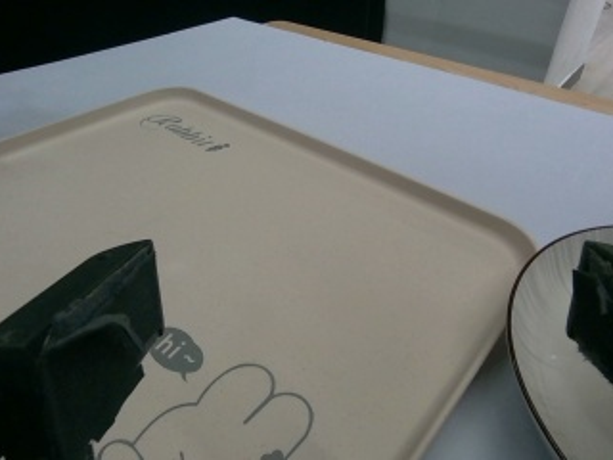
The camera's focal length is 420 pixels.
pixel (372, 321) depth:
8 in
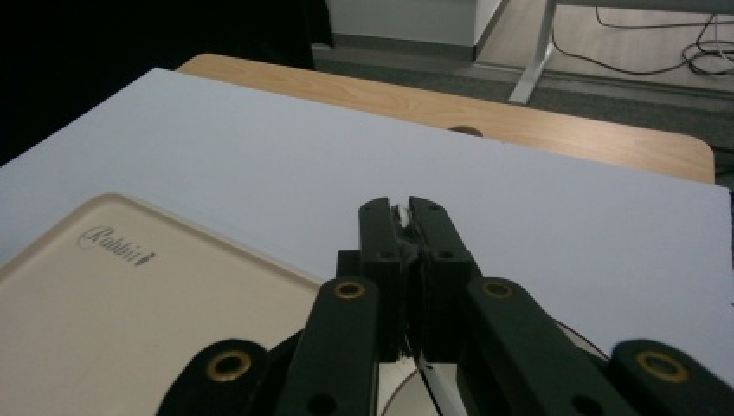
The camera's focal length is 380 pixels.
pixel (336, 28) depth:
73 in
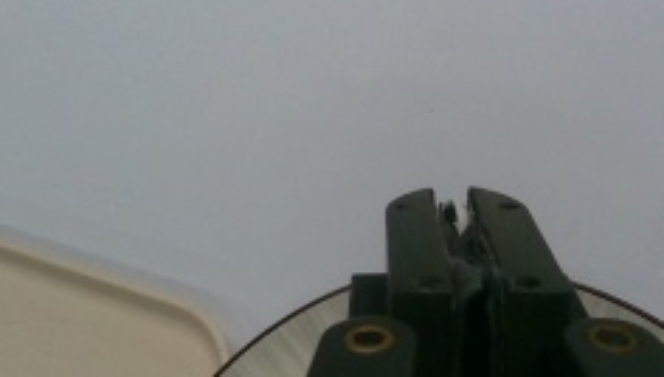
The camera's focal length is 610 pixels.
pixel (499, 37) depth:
11 in
